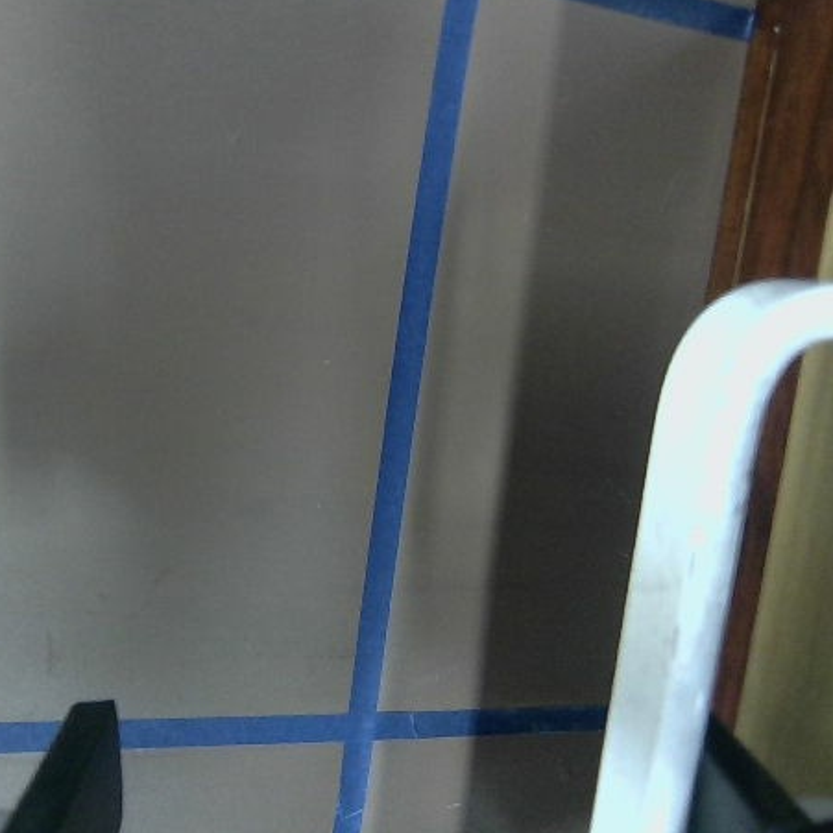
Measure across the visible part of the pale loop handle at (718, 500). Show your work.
True span ≈ 9.3 cm
Edge pixels: (597, 790), (810, 283)
Apparent span = √((810 - 597)² + (790 - 283)²) = 550 px
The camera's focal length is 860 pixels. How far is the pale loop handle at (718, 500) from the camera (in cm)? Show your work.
Distance from the camera = focal length × true span / apparent span = 860 × 9.3 / 550 = 14.5 cm
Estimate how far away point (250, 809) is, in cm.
28.2
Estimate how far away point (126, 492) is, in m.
0.251
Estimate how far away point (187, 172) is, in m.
0.239
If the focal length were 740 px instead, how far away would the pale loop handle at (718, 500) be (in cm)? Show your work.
Distance from the camera = focal length × true span / apparent span = 740 × 9.3 / 550 = 12.5 cm
